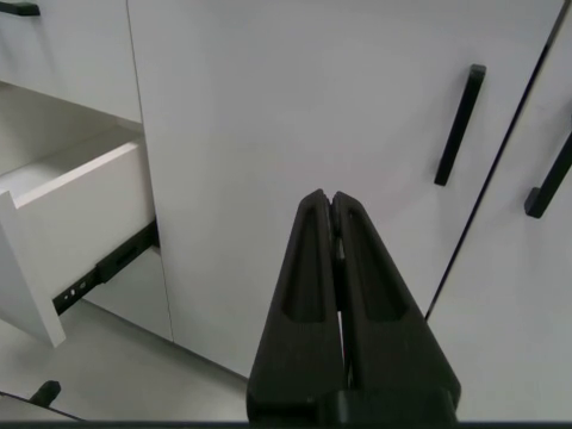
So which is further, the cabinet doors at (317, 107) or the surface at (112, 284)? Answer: surface at (112, 284)
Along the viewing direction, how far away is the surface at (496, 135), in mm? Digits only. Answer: 337
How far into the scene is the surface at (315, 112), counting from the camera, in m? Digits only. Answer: 0.396
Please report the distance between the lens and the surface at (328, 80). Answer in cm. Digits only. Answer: 37.4
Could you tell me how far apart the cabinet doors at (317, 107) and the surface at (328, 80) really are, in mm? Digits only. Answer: 30
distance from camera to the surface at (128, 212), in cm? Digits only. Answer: 54.9
